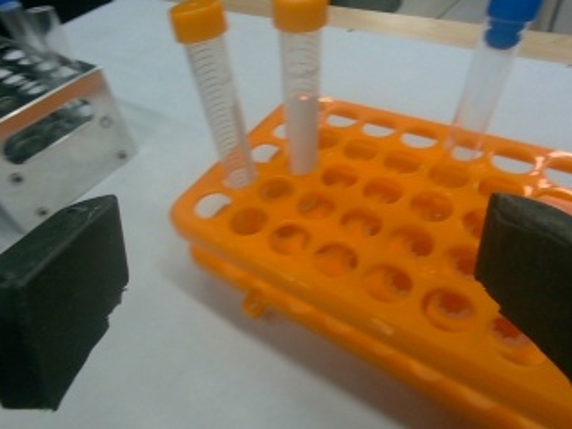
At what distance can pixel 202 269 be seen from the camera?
0.672 ft

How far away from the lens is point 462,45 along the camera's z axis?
40.4 cm

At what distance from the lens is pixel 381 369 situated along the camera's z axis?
160 mm

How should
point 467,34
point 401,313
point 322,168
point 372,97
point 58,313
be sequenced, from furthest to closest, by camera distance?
point 467,34
point 372,97
point 322,168
point 401,313
point 58,313

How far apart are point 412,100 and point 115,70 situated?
1.033 feet

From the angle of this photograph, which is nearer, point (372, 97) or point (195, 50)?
point (195, 50)

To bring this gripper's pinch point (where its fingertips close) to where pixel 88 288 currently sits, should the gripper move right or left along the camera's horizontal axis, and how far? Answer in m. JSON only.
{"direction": "left", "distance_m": 0.043}

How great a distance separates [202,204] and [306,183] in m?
0.06

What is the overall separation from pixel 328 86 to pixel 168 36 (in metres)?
0.24

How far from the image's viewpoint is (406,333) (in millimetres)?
134

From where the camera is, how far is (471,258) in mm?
151

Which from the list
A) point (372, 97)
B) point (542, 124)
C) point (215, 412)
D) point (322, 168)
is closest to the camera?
point (215, 412)

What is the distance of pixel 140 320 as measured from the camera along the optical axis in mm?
205

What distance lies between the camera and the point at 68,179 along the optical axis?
0.27 meters

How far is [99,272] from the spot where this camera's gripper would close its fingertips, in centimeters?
5.6

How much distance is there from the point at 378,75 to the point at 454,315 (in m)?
0.26

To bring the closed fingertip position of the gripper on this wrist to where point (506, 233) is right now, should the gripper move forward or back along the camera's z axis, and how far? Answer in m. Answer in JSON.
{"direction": "back", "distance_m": 0.032}

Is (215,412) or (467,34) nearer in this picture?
(215,412)

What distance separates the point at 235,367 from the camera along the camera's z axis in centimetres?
18.2

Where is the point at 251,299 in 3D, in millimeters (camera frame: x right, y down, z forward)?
(-17, 41, 185)

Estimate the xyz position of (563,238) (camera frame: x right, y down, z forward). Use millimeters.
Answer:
(49, 4, 70)

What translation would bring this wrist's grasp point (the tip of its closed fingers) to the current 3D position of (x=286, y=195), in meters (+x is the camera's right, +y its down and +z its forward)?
(-0.005, -0.016, 0.079)

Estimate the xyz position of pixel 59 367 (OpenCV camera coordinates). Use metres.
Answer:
(-0.039, 0.027, 0.066)

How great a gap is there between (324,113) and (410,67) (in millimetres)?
162

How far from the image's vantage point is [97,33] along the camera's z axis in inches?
19.83

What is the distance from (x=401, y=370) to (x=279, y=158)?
0.12 metres

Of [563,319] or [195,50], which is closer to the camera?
[563,319]
